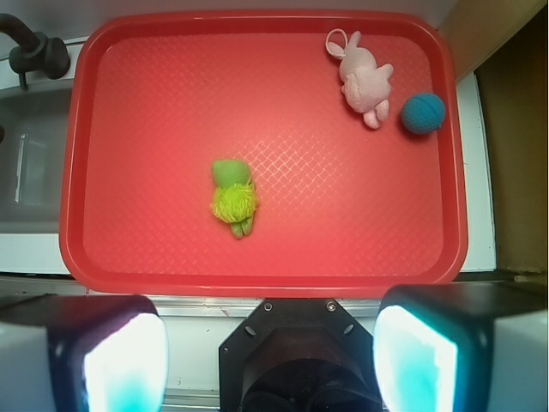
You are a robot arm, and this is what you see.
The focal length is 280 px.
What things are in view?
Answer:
A red tray holding a pink plush rabbit, a blue ball and a small green toy, with a sink and a black faucet at the left.
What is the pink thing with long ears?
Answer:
A plush rabbit
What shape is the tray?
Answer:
A rectangle with rounded corners
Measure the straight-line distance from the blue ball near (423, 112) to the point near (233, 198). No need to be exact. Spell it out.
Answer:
twenty-one centimetres
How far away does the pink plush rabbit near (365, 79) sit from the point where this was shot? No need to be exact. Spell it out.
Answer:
twenty-nine centimetres
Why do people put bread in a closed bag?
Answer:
It keeps the bread from drying out too quickly.
